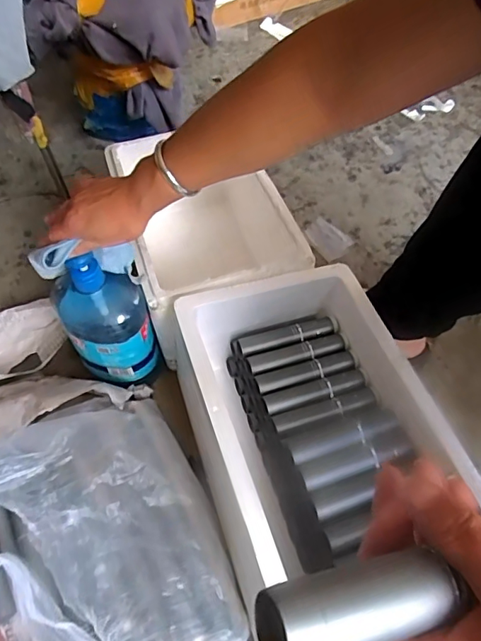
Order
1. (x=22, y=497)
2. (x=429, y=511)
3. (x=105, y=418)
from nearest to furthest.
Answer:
1. (x=429, y=511)
2. (x=22, y=497)
3. (x=105, y=418)

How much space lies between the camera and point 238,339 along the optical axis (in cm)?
64.2

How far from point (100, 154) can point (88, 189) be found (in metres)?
0.531

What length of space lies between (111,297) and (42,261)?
0.351 ft

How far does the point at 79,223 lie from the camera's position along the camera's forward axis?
0.485 meters

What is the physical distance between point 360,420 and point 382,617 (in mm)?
368

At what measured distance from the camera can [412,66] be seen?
27.3cm

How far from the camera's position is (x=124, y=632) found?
1.615ft

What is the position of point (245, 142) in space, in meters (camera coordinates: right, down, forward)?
(0.004, -0.143, 0.381)

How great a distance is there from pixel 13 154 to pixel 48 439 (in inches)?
24.85

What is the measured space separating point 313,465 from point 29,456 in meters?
0.316

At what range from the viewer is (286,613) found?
176 mm

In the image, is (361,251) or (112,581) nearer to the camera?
(112,581)

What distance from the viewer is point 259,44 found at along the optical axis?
4.190 ft

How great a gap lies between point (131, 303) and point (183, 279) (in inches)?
9.49

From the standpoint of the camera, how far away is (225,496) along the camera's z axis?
2.184 ft

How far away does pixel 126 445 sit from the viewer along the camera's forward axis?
1.870ft

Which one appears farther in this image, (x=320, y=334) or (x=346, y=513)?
(x=320, y=334)

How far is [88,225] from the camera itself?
18.95 inches

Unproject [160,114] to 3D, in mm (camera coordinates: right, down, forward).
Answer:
(-158, -406, 930)

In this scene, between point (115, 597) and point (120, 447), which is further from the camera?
point (120, 447)

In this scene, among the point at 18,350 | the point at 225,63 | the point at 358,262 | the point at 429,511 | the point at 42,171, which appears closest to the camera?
the point at 429,511

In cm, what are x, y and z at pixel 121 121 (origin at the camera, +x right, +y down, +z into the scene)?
(-24.4, -40.8, 97.0)
